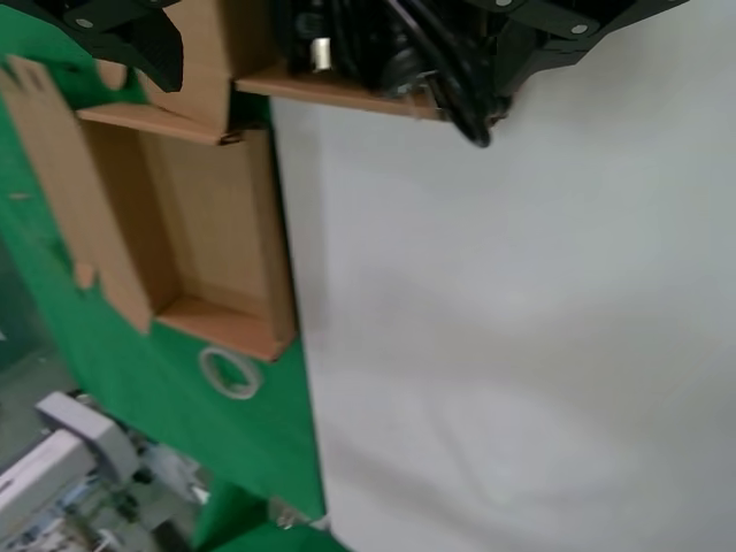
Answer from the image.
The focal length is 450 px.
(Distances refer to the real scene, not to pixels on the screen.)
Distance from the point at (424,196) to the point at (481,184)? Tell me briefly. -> Roughly 4.5 centimetres.
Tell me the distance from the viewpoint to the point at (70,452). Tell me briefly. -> Depth: 264.7 centimetres.
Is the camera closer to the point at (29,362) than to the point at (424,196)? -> no
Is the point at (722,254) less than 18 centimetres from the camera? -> no
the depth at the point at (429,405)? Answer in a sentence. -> I'd estimate 46.8 centimetres.
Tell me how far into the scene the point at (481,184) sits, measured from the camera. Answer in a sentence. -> It's about 31.9 centimetres away.
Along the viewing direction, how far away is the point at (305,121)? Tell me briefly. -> Depth: 36.0 centimetres.
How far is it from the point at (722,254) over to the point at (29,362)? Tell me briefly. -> Around 405.9 centimetres, point to point.
